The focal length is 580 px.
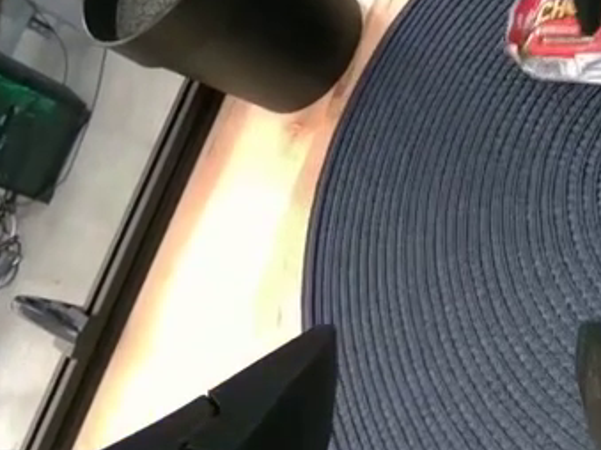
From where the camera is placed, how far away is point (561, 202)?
0.666ft

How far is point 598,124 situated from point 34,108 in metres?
2.679

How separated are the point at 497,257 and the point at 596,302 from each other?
4.3 centimetres

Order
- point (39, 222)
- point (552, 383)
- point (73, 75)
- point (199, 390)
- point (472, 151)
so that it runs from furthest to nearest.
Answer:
point (73, 75)
point (39, 222)
point (199, 390)
point (472, 151)
point (552, 383)

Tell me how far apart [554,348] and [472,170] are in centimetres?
8.3

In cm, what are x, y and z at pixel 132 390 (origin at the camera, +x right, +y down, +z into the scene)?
(-9.5, 9.6, 34.8)

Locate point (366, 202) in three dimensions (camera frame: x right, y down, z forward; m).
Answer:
(0.031, -0.010, 0.270)

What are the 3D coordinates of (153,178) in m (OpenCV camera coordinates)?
(-0.091, -0.029, 0.390)

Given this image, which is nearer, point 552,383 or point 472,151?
point 552,383

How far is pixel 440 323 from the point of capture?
22.2 cm

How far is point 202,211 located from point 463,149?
0.575 feet

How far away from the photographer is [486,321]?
208 mm

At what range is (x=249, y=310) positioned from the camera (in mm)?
304

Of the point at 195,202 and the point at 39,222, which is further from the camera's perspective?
the point at 39,222

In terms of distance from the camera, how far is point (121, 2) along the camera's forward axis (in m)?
0.321

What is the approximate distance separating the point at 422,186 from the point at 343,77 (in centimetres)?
9.5

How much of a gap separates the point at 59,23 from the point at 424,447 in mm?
3152

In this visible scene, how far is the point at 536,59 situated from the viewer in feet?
0.704

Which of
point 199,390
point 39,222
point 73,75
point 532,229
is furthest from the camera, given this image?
point 73,75

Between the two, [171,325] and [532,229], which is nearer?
[532,229]

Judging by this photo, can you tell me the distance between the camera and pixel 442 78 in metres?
0.264

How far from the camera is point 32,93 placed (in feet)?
8.443

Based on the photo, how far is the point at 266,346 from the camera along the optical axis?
0.939 feet
